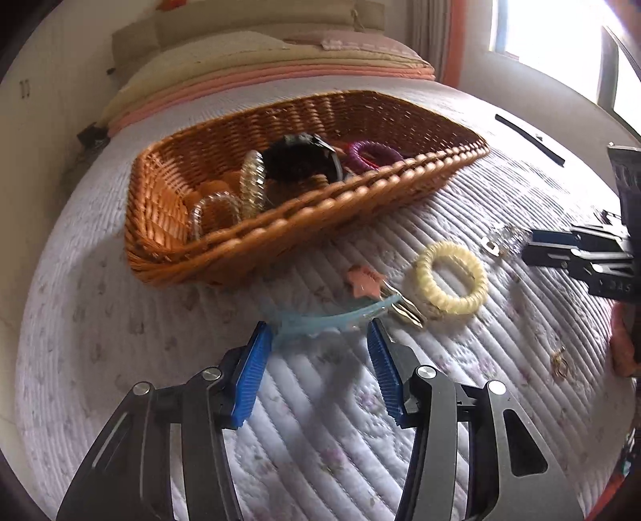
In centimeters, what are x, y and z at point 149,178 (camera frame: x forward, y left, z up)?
(14.0, 12.5, 6.2)

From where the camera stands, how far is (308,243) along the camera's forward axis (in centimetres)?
15.4

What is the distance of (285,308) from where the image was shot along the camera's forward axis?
0.454 ft

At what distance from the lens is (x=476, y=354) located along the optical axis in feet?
0.379

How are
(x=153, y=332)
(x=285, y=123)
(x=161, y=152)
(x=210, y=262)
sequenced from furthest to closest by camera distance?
(x=285, y=123)
(x=161, y=152)
(x=153, y=332)
(x=210, y=262)

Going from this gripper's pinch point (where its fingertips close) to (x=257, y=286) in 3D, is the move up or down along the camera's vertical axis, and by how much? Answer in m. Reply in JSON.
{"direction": "up", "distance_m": 0.022}

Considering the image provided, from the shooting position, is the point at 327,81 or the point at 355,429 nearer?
the point at 355,429

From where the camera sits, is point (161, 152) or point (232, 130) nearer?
point (161, 152)

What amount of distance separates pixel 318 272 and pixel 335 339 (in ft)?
0.150

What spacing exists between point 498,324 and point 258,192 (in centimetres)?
17.0

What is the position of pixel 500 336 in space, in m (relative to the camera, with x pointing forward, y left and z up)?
(0.120, -0.113, -0.045)

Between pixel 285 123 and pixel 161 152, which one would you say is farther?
pixel 285 123

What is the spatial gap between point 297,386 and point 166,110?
96.4cm

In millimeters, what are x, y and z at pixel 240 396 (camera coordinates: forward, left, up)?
(71, 27, -44)

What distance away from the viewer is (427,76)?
1.072 metres

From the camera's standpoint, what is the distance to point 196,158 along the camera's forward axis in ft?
0.654

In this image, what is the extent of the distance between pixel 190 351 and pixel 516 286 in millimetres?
224

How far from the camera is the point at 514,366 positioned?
10.7 cm

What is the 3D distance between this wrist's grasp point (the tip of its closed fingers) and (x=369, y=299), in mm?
34

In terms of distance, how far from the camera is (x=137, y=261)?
3.29 inches

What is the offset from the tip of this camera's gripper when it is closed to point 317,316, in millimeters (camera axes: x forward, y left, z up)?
(5, 1, 6)

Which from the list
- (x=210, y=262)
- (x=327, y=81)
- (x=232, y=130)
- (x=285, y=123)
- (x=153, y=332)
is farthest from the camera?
(x=327, y=81)

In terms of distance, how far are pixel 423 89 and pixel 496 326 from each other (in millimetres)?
1022

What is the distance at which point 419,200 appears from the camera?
0.204 metres

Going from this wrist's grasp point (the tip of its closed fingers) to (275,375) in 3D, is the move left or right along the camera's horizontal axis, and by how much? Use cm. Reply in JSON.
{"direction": "left", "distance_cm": 2.2}

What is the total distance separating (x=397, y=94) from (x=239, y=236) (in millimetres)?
744

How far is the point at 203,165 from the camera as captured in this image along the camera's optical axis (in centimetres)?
20.6
